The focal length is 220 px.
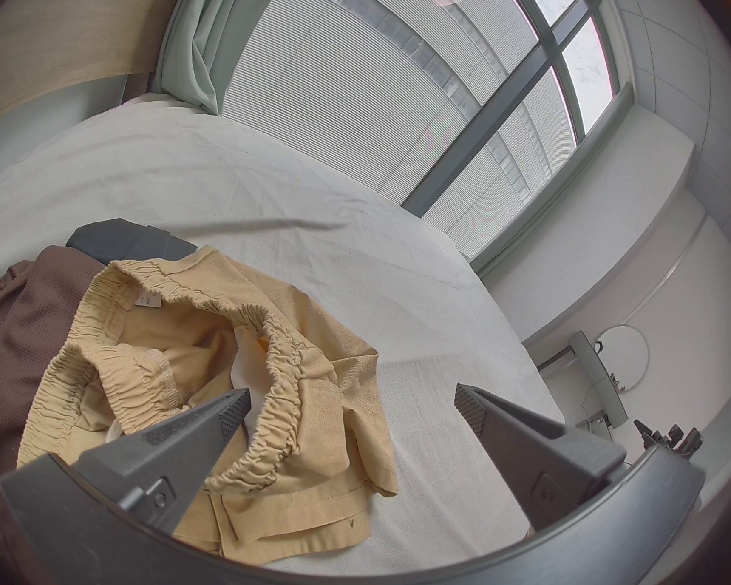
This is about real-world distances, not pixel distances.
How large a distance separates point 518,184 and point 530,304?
3.348ft

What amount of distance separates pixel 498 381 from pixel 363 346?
0.544m

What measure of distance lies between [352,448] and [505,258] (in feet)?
7.223

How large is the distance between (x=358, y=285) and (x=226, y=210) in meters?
0.287

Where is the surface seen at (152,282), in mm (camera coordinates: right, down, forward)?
(-142, -5, 109)

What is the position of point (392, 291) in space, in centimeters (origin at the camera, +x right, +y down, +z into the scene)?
(6.4, -0.2, 51.6)

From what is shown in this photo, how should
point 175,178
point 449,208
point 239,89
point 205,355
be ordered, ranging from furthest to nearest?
1. point 449,208
2. point 239,89
3. point 175,178
4. point 205,355

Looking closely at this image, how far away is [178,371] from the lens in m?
0.104

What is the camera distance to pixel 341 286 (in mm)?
408

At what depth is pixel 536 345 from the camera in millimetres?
2036

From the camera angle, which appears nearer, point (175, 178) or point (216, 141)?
point (175, 178)

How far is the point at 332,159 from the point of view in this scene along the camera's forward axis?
3.388 feet

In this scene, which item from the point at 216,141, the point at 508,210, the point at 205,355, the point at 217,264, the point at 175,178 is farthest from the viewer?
the point at 508,210

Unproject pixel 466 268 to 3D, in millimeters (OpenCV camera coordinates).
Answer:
(613, -144, 1281)

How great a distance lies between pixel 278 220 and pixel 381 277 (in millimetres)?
264

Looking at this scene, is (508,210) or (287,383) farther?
(508,210)

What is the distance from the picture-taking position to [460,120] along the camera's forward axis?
3.528 feet

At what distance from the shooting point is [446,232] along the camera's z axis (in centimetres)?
167.9

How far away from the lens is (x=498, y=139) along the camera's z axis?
114.2 cm

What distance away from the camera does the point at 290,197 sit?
1.664 feet

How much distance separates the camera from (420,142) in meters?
1.127

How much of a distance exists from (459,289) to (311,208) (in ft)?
2.178

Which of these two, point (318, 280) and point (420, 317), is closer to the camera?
point (318, 280)
